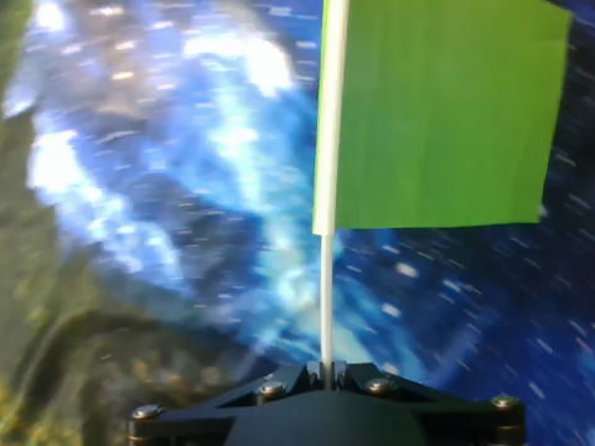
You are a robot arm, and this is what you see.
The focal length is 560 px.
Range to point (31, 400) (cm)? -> 61.5
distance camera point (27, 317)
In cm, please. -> 59.7
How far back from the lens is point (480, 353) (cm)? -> 45.2
